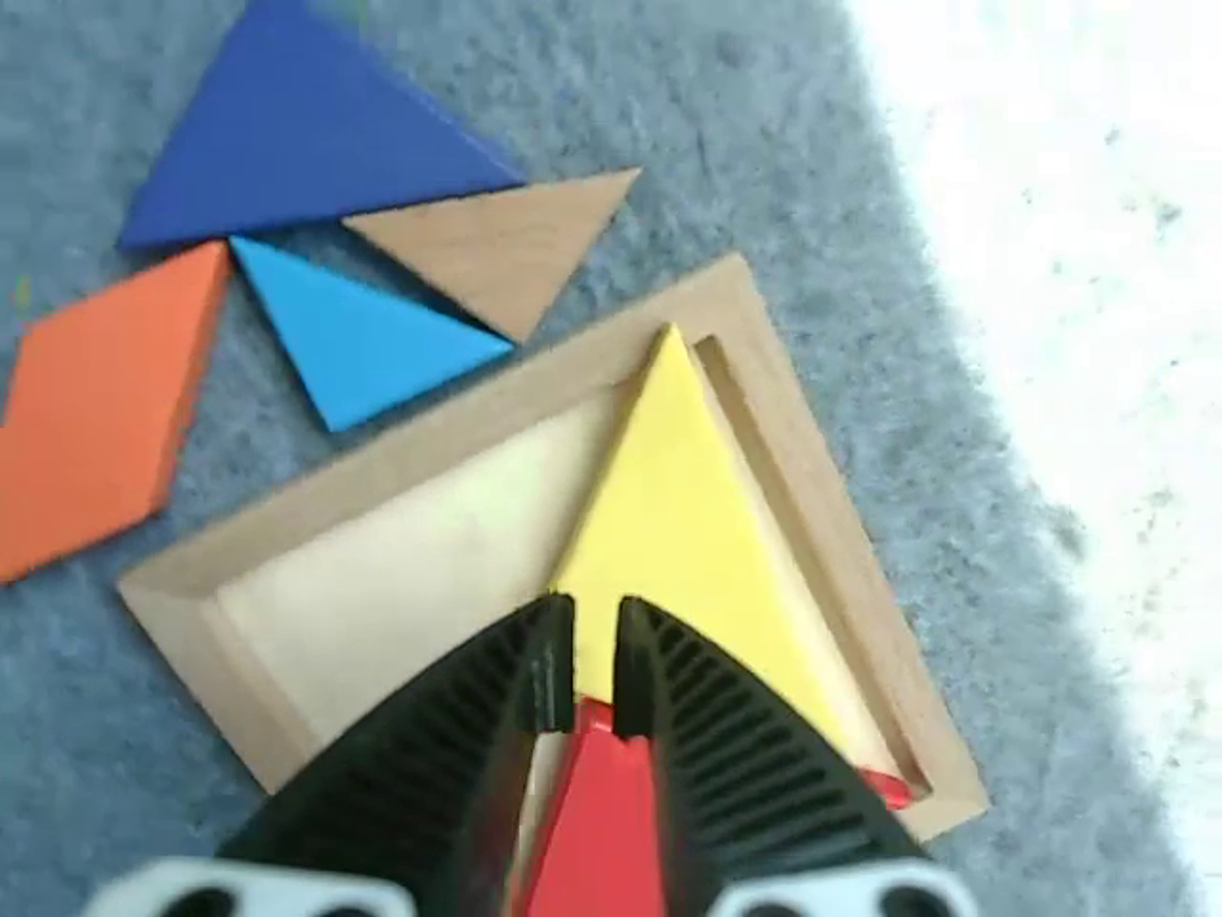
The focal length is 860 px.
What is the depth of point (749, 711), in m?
0.100
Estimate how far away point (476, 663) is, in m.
0.107
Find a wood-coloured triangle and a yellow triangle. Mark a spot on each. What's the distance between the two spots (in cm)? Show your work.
Wood-coloured triangle: pixel (503, 245), depth ~ 14.1 cm
Yellow triangle: pixel (669, 518), depth ~ 15.5 cm
Difference in the image plane ~ 5.3 cm
Depth difference = 15.5 - 14.1 = 1.4 cm
Straight-line distance = sqrt(difference in the image plane**2 + depth difference**2) = sqrt(5.3**2 + 1.4**2) = 5.5 cm
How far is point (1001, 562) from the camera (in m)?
0.170
